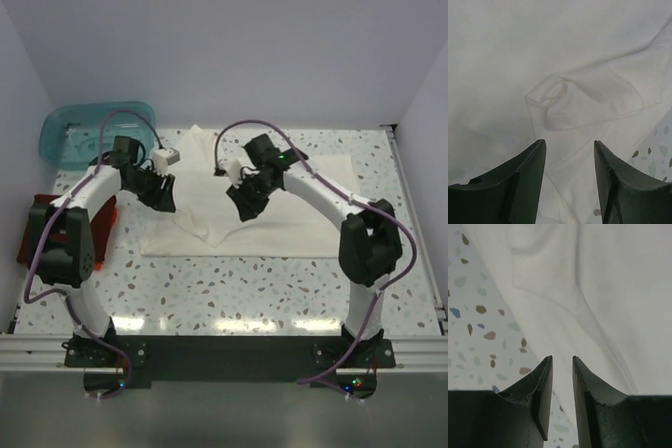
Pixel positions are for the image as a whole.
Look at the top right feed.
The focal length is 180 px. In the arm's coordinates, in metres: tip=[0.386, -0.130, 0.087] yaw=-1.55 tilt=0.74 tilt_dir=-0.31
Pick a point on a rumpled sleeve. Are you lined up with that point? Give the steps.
Rumpled sleeve: pixel (585, 98)
Where the gripper would land, going straight down: (553, 124)
Offset right in the picture ≈ 0.042 m
Offset up in the picture ≈ 0.031 m
Picture right, in the arm's axes = (cos(yaw), sin(yaw)) = (cos(-1.55), sin(-1.55)) = (0.021, -1.000)
Picture up, in the arm's axes = (-sin(yaw), cos(yaw)) = (1.000, 0.021)
Move = offset right × picture right + offset up × picture up = 0.042 × (0.021, -1.000) + 0.031 × (1.000, 0.021) = (0.032, -0.041) m
Goal = tip + move = (0.386, -0.130) + (0.032, -0.041) = (0.418, -0.171) m
Length of the move = √(0.032² + (-0.041)²) = 0.052 m
Lined up (within 0.02 m)? 0.052 ≥ 0.02, so no
